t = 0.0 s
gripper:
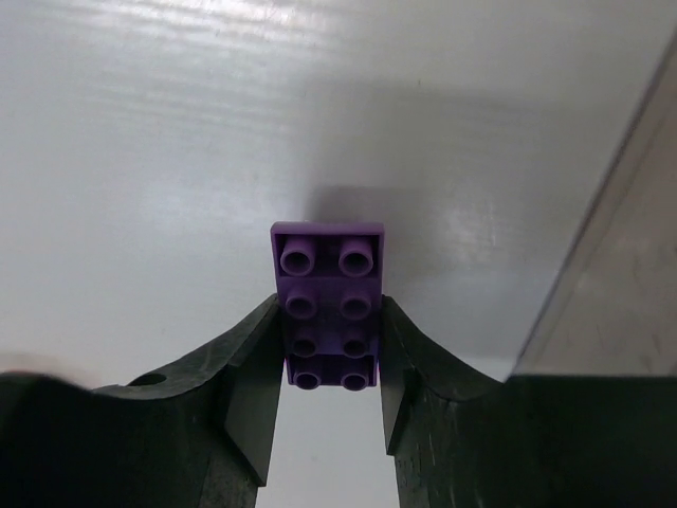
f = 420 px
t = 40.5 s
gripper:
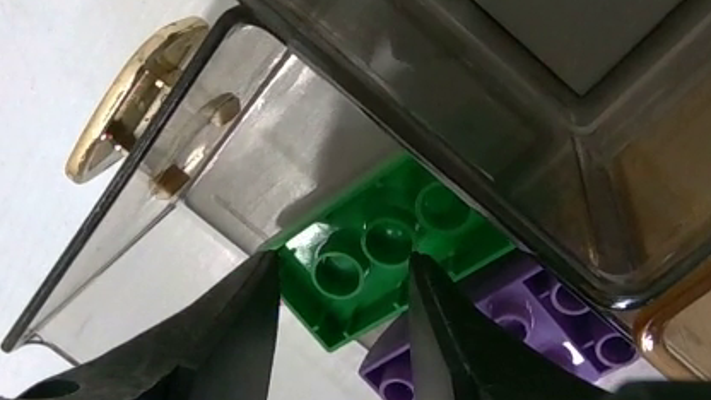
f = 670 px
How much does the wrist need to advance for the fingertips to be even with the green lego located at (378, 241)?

0.6cm.

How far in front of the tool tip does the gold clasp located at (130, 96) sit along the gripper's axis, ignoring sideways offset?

0.6cm.

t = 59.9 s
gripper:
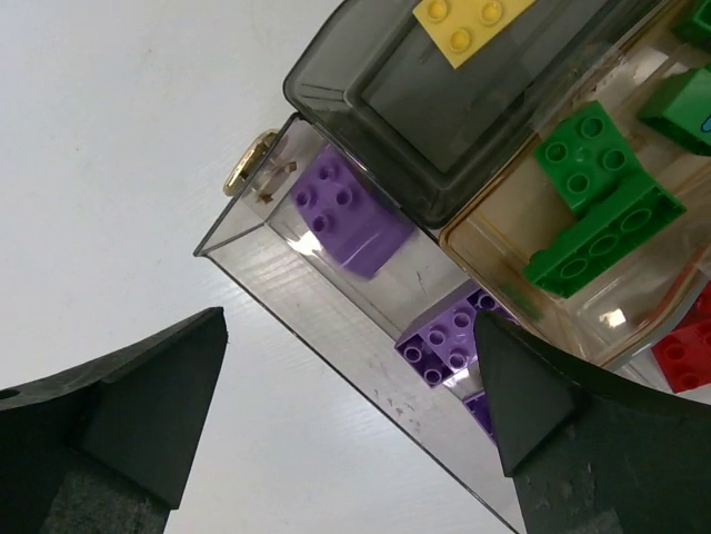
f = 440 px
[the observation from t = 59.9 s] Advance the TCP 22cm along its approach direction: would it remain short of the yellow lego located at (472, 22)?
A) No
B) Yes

A) No

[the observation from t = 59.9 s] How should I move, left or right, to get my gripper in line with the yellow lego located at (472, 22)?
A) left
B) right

B) right

